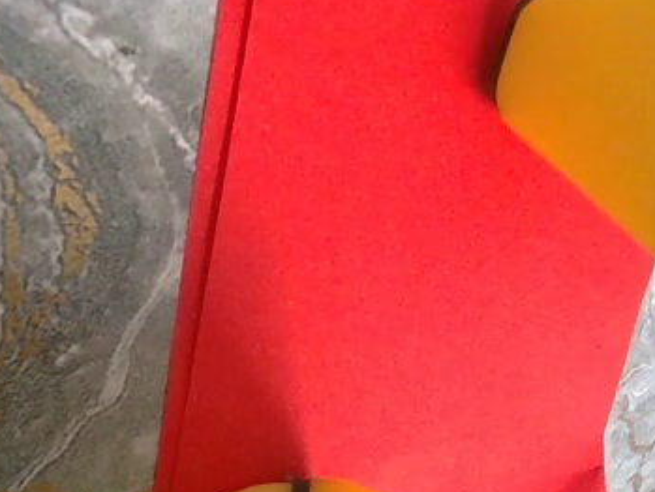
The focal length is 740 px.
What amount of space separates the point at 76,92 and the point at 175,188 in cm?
1.4

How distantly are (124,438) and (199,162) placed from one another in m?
0.03

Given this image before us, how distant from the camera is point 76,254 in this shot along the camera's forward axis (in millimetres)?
66

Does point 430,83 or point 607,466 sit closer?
point 430,83

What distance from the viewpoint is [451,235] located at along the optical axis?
100mm

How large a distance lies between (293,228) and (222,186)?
0.035 ft

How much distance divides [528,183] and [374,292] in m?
0.03

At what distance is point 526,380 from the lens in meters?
0.12

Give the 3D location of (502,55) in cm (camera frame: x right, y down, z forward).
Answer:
(2.2, -2.5, 9.6)

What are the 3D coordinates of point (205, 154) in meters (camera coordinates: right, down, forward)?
(-0.012, -0.009, 0.072)

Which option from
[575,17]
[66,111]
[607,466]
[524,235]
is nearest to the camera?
[66,111]

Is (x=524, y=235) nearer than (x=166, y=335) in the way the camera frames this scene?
No

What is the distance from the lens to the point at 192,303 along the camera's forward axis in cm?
7.6

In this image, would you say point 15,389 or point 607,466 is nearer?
point 15,389

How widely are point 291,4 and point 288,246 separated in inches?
1.01

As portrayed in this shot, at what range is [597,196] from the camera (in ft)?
0.27

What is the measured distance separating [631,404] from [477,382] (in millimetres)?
59

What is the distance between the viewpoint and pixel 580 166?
0.276ft

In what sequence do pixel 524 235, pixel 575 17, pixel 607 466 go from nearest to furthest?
pixel 575 17 < pixel 524 235 < pixel 607 466

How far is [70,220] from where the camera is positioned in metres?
0.07

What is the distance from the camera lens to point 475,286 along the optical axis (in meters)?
0.11

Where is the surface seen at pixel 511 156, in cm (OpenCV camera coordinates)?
(2.5, -1.2, 10.3)

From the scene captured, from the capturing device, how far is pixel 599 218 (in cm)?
12.2
